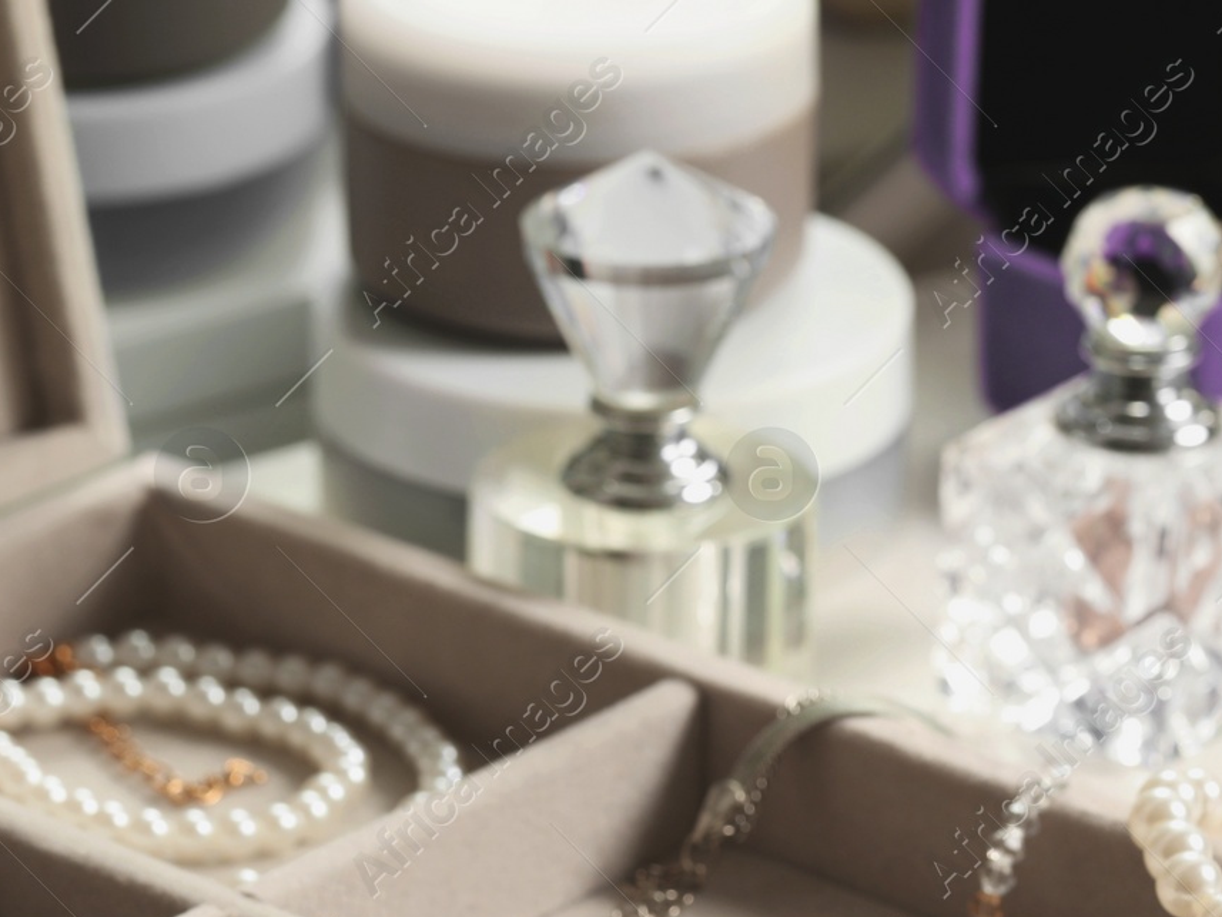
What depth does the camera see the pearl necklace located at column 203, row 708 at? I need it in inches.
24.2 in

i wonder if the faceted glass stopper located at column 646, row 274 is wider than 3 in
Return a boolean.
False

What's the as-the-crow-flies distance from the perfume bottle located at column 1130, row 516 to the pearl necklace located at column 203, row 708? I need it in inches.
5.6 in

How far is the faceted glass stopper located at column 646, row 274 to the delicate silver chain located at column 730, row 817? I need it in inches.
3.1 in

